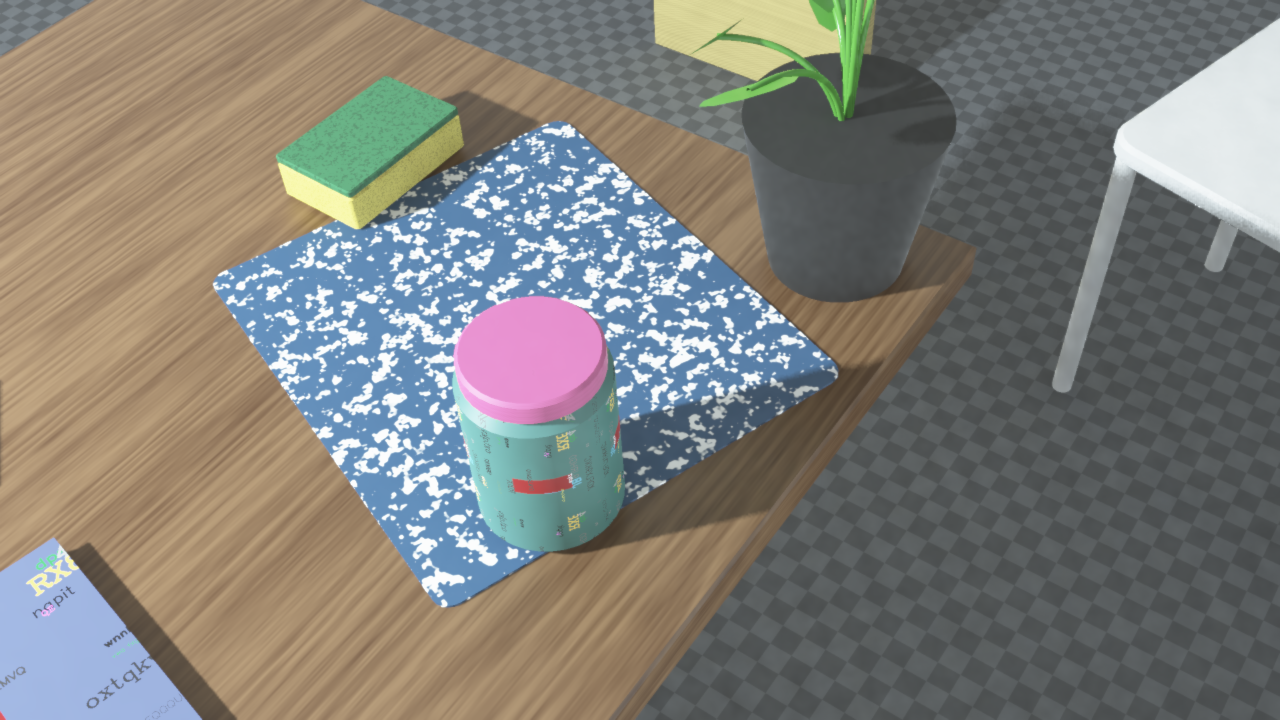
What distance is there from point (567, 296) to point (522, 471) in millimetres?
213

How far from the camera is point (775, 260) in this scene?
840 millimetres

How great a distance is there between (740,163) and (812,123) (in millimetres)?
157

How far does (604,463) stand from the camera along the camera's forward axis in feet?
2.239

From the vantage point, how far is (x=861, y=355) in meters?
0.807

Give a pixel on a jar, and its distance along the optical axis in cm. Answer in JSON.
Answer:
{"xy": [540, 422], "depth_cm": 63.7}

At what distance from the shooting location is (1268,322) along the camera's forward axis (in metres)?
2.032

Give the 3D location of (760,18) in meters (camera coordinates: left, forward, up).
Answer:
(-0.217, 2.389, 0.616)

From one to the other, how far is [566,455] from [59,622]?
0.928 ft

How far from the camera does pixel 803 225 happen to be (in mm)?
784

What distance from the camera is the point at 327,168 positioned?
35.10 inches

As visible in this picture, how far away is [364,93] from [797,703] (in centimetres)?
100.6

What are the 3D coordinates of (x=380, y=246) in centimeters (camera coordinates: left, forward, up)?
(17.4, 88.9, 7.6)

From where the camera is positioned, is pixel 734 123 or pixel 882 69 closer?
pixel 882 69

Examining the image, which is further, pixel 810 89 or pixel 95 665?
pixel 810 89

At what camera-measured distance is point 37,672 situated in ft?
2.200

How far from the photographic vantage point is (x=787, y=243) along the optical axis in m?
0.809
